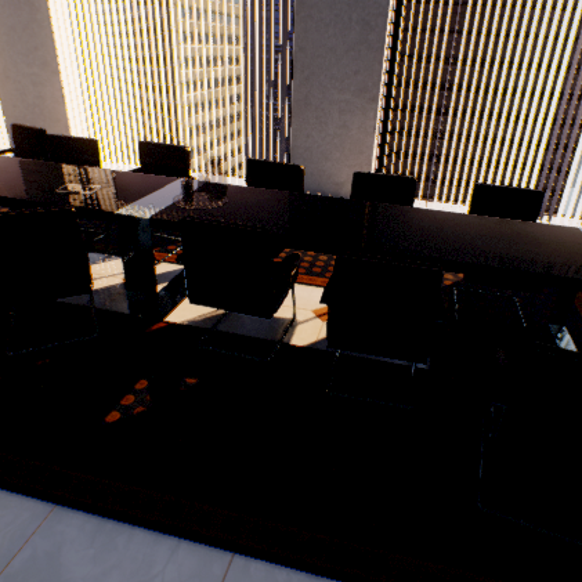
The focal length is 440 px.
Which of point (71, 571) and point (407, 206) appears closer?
point (71, 571)

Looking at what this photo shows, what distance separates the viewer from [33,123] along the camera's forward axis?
236 inches

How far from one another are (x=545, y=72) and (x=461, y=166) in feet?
47.7

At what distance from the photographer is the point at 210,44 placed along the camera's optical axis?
71229mm

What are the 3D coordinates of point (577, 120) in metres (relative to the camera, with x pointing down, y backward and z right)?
(-21.26, -50.45, 35.54)

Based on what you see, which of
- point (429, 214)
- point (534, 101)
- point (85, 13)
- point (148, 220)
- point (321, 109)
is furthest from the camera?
point (534, 101)

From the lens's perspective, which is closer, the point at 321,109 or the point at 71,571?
the point at 71,571

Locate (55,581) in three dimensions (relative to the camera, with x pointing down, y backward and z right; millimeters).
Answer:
(981, -1695, -797)

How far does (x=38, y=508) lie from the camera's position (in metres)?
1.93

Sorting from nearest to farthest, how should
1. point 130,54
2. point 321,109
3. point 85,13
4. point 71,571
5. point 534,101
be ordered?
point 71,571 < point 321,109 < point 85,13 < point 534,101 < point 130,54

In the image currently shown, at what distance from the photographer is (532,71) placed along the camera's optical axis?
161ft

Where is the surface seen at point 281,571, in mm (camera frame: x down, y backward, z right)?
(995, -1710, -23)

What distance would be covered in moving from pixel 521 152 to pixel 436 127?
37.7 feet

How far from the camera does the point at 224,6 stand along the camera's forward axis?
73159 mm

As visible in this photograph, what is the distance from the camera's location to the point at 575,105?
49.7 metres

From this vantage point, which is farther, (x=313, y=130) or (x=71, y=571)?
(x=313, y=130)

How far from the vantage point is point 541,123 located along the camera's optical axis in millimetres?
51709

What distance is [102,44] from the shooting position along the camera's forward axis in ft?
212

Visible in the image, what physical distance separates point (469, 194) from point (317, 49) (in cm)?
6020

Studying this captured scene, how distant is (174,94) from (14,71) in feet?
220

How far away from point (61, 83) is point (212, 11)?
256 feet

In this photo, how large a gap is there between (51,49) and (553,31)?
59.9 m

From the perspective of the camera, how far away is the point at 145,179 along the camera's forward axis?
3.30 meters
